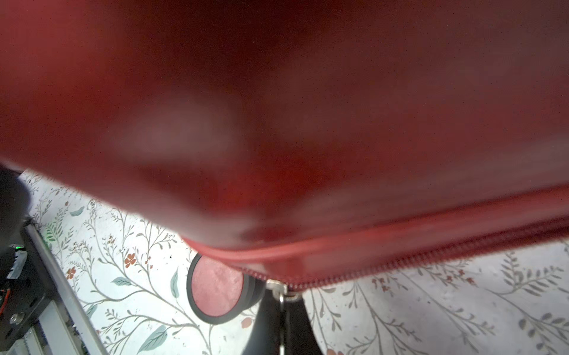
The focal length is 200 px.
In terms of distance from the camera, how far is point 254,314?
0.598 feet

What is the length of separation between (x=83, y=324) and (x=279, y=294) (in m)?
0.290

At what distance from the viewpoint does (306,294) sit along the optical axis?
17.9 cm

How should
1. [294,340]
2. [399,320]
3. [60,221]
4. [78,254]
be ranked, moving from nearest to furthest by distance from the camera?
1. [294,340]
2. [399,320]
3. [78,254]
4. [60,221]

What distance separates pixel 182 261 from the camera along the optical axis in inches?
8.89

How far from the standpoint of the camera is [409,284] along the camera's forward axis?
0.161m

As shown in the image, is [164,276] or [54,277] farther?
[54,277]

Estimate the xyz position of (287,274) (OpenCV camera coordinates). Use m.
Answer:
(0.002, 0.032, 0.068)

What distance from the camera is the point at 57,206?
33.4 cm

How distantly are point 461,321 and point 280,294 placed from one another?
0.154 metres

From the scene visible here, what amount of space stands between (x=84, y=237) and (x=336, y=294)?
350 millimetres

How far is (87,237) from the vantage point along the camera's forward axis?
283 mm

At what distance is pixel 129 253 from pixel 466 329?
341 mm

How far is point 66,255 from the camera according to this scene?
0.280 m

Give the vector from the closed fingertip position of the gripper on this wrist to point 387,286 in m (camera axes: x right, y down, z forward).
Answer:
(0.087, 0.036, 0.069)

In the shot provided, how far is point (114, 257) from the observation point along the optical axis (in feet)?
0.835

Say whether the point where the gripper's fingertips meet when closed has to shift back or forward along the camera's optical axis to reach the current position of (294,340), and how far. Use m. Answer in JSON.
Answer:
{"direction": "back", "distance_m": 0.034}

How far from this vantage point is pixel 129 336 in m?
0.206

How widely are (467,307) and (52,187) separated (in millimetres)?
601

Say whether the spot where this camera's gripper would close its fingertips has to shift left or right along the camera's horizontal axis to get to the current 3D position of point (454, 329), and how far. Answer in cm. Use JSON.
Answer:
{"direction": "right", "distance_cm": 12.4}

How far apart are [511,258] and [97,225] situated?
1.516 ft

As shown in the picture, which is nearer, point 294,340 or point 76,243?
point 294,340

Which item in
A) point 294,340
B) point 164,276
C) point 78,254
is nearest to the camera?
point 294,340

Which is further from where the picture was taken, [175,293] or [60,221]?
[60,221]

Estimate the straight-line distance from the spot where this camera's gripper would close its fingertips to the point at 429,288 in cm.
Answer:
13.5

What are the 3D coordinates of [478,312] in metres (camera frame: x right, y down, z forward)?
(0.142, 0.094, 0.143)

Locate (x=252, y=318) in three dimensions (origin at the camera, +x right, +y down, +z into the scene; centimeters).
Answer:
(-2.6, 12.3, 18.1)
